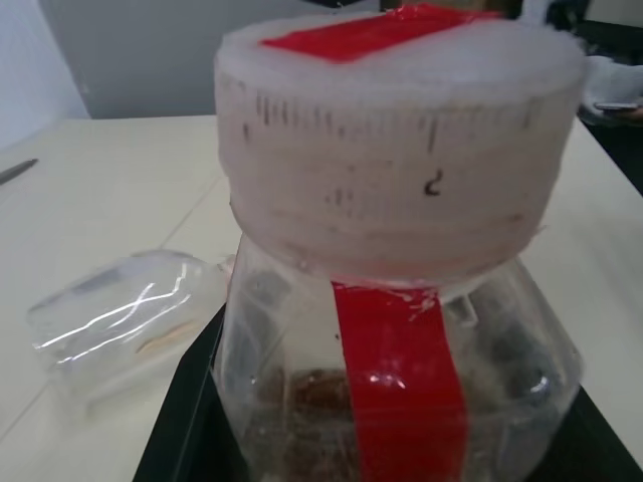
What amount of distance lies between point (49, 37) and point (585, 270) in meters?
0.891

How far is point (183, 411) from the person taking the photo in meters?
0.061

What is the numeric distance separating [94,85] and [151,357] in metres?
0.736

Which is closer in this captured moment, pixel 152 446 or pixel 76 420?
pixel 152 446

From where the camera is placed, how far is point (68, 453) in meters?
0.202

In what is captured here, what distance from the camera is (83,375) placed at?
0.233 metres

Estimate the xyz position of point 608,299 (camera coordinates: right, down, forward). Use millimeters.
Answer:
(178, 35, 244)

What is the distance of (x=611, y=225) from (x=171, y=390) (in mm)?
344

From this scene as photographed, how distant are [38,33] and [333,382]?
2.887 ft

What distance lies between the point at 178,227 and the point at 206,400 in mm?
333

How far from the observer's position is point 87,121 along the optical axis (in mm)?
704

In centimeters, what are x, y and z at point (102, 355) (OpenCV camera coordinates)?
(-13.1, 6.7, 23.4)

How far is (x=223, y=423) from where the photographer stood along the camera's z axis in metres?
0.062

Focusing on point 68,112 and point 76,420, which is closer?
point 76,420

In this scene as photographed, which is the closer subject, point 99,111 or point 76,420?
point 76,420

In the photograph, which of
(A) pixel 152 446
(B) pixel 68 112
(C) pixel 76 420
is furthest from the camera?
(B) pixel 68 112

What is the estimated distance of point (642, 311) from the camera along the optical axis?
235mm

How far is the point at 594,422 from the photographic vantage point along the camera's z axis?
6.5cm

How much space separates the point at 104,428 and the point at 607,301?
302 millimetres

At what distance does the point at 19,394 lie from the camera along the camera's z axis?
23.1 cm

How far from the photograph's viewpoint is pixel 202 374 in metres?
0.065

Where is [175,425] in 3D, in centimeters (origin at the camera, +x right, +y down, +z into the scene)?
(-2.3, 2.8, 6.0)

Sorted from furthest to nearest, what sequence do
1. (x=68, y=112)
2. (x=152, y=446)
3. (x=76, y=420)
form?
(x=68, y=112)
(x=76, y=420)
(x=152, y=446)
